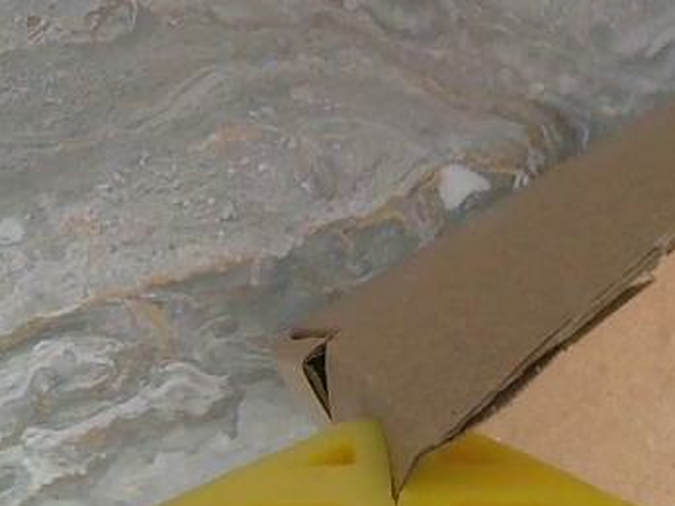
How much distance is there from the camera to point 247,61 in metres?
0.316

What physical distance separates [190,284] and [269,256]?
32mm

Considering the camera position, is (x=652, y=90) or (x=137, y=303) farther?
(x=652, y=90)

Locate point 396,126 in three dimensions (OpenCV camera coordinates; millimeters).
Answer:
(25, -54, 321)

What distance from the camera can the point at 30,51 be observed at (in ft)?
1.010

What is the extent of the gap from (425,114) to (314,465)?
0.259 meters

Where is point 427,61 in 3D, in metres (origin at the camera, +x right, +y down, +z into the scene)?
(0.039, -0.083, 0.324)

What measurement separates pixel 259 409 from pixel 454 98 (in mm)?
151

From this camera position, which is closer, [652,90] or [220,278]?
[220,278]

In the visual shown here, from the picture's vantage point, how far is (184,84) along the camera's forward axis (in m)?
0.313

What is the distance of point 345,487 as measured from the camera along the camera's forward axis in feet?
0.248

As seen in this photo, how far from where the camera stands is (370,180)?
0.318 m

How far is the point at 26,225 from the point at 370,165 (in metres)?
0.137

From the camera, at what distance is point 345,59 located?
0.321 meters

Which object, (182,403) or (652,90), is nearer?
(182,403)

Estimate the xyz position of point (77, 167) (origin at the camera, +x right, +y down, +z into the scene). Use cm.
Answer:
(-10.2, -3.4, 30.6)

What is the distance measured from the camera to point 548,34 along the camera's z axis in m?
0.331

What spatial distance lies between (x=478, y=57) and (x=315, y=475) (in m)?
0.279

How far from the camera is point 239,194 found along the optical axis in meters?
0.312

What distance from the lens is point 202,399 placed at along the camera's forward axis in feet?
0.997

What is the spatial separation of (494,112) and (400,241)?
70 mm
